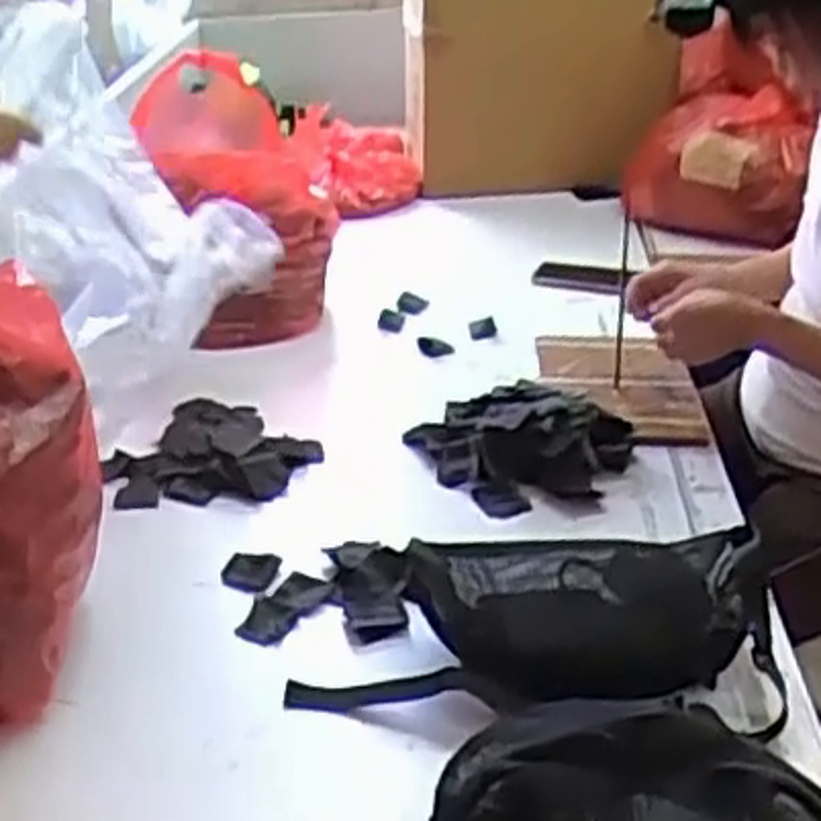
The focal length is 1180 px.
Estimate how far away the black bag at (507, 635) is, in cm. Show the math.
Endpoints: (285, 686), (786, 721)
Physical span ≈ 42.1 cm
Apparent span = √((786 − 285)² + (721 − 686)²) = 502 px
Distance = focal length × physical span ÷ apparent span = 1180 × 42.1 ÷ 502 = 99.0 cm
